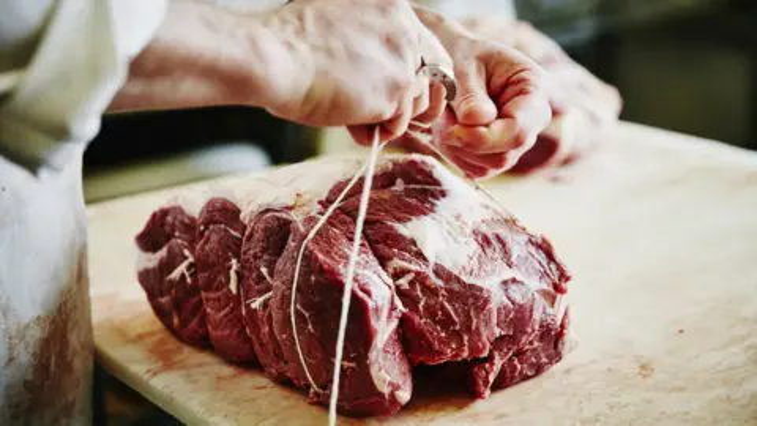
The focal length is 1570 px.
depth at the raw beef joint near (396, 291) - 1092 mm
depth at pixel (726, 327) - 1218 mm
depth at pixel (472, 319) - 1090 mm
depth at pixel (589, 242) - 1403 mm
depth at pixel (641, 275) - 1325 mm
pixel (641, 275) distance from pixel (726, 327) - 122 mm
